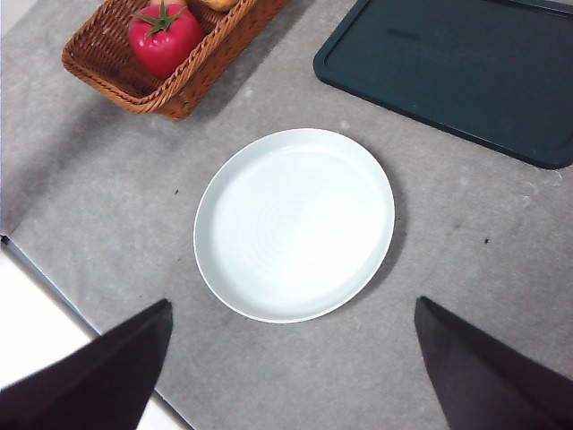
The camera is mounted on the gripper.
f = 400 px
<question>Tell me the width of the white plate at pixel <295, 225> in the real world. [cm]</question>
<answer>Approx. 18.5 centimetres</answer>
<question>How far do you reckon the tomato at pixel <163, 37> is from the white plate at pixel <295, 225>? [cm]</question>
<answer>Approx. 26.3 centimetres</answer>
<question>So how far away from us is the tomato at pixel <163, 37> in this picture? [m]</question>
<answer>Approx. 0.447 metres</answer>
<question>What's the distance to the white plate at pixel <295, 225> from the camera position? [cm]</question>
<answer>Approx. 37.1 centimetres</answer>
